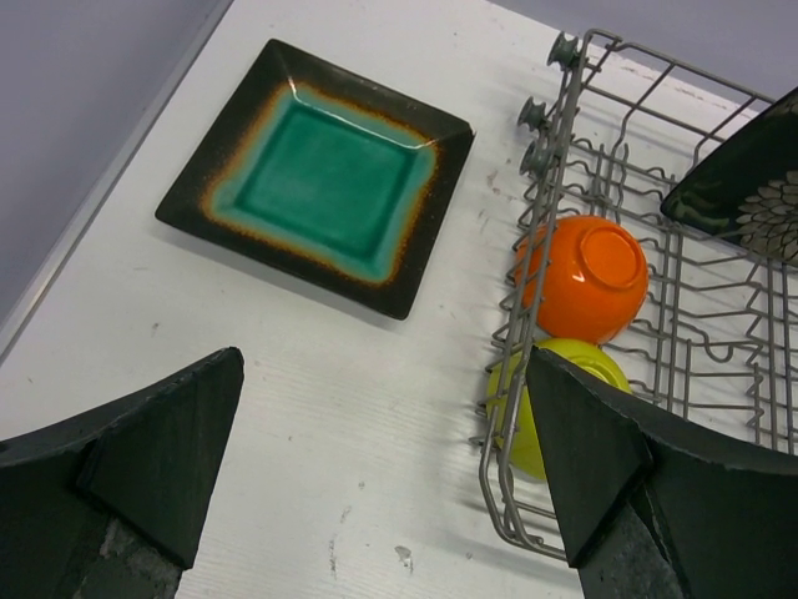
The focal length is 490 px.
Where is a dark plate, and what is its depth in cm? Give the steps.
Pixel: (322, 175)
Edges: (211, 127), (440, 222)
Apparent size = √((440 - 211)² + (222 - 127)²) = 248 px
Actual size ≈ 20.9 cm
Depth = focal length · actual size / apparent size = 490 · 20.9 / 248 = 41.3 cm
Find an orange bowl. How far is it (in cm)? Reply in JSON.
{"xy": [596, 273], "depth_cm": 37.6}
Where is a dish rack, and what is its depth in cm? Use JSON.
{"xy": [705, 352], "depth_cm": 44.5}
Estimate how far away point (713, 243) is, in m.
0.490
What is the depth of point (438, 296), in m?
0.414
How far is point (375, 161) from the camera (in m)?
0.433
